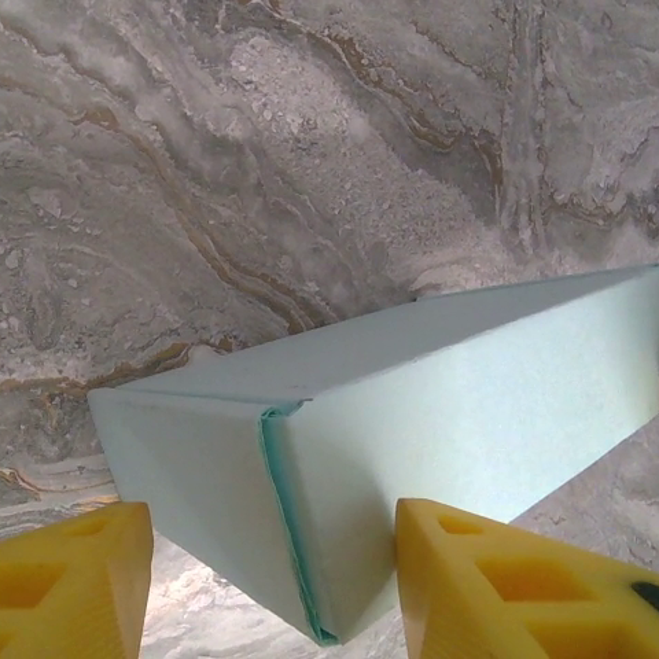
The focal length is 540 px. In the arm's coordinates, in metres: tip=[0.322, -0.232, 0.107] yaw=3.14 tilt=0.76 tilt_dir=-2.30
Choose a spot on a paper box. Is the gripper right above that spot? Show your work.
Paper box: pixel (227, 481)
Where the gripper would land: (268, 533)
Offset right in the picture ≈ -0.003 m
Offset up in the picture ≈ 0.007 m
Picture right, in the arm's axes = (cos(yaw), sin(yaw)) = (cos(3.14), sin(3.14)) = (-1.000, 0.002)
Picture up, in the arm's axes = (-sin(yaw), cos(yaw)) = (-0.002, -1.000)
Move = offset right × picture right + offset up × picture up = -0.003 × (-1.000, 0.002) + 0.007 × (-0.002, -1.000) = (0.003, -0.007) m
Goal = tip + move = (0.322, -0.232) + (0.003, -0.007) = (0.325, -0.239) m
Length of the move = √(0.003² + (-0.007)²) = 0.008 m
Lined up (within 0.02 m)? 0.008 < 0.02, so yes
